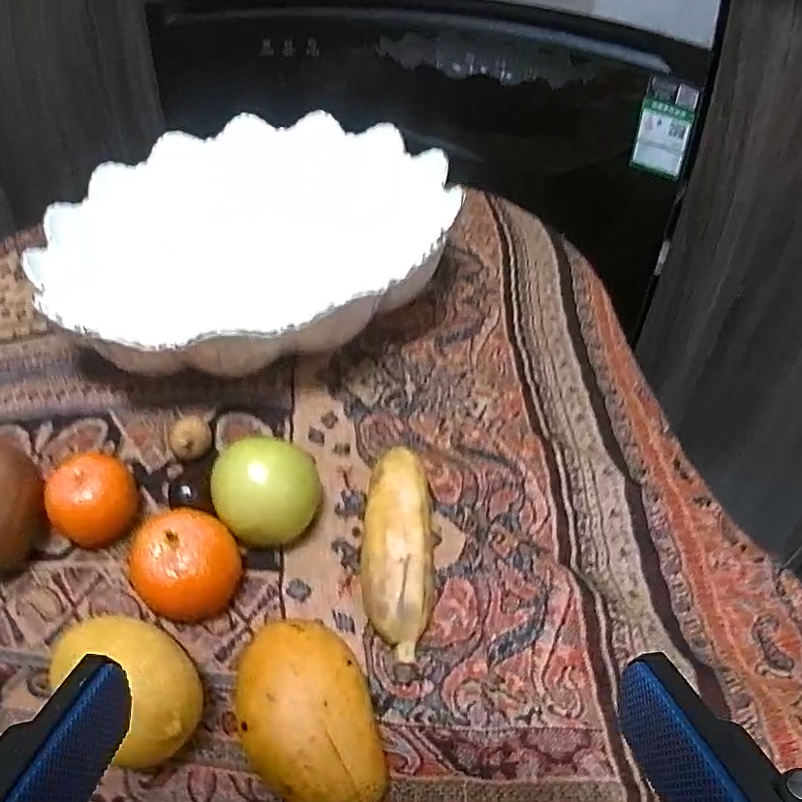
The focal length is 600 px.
**To push the tiny tan fruit located at 191,435 toward the pale elongated banana, should I put my hand on the left or right side of the tiny tan fruit located at 191,435, as seen from the camera?**
left

**Scanning the image column by column from left to right, which do you reach first, the tiny tan fruit located at 191,435 or the smooth orange mango?**
the tiny tan fruit

**If the robot visits the waxy green apple first and then the pale elongated banana, which way does it travel between them, left or right?**
right

**Once the photo is flipped left to right, which side of the frame holds the white scalloped bowl located at 249,273, left or right?**
right

**Which way should the gripper drift, right or left, to steer clear of the white scalloped bowl located at 249,273?**
right

**Pulling the waxy green apple toward the side edge of the photo it's closest to: right or left?**
left

